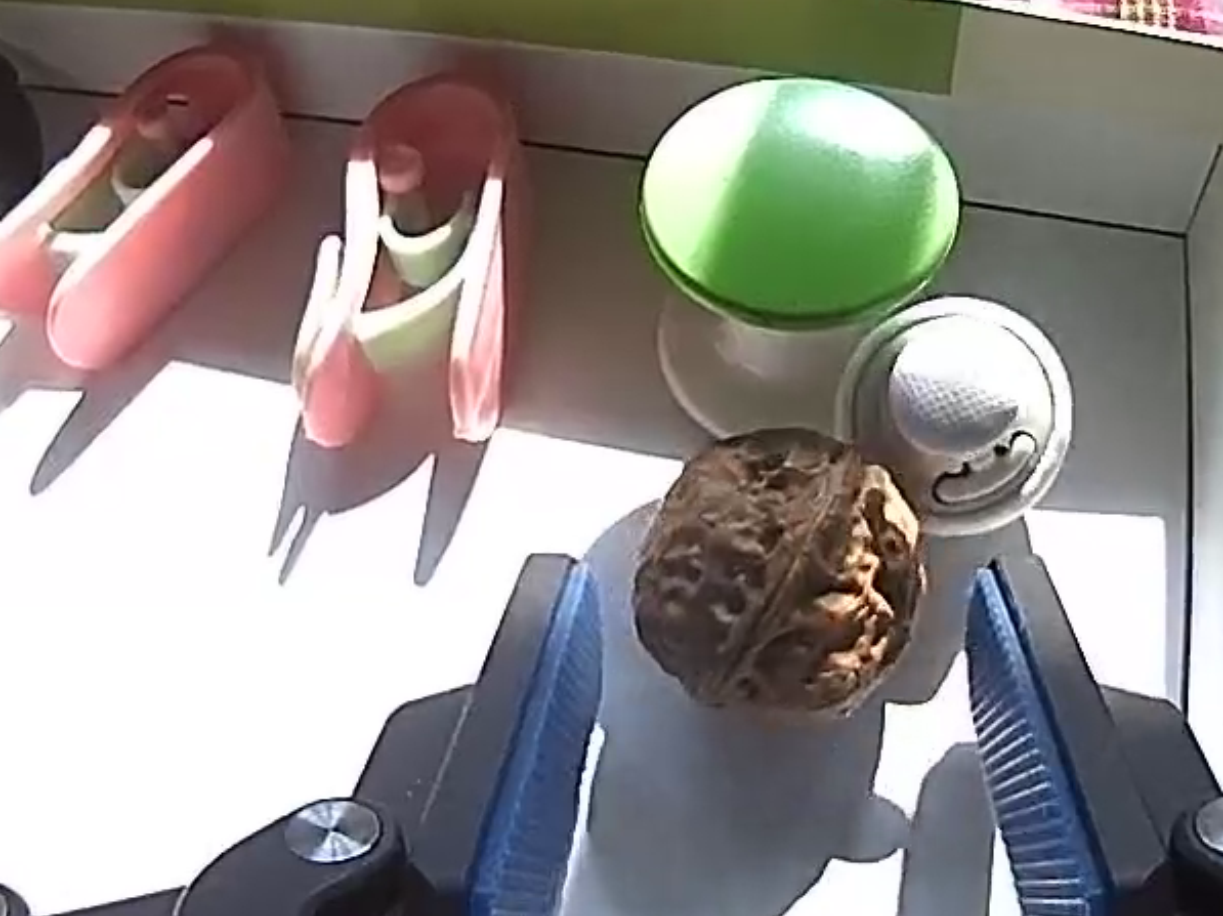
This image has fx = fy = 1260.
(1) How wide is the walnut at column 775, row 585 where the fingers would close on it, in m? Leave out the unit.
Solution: 0.027
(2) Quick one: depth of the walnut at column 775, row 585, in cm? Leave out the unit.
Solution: 11.3
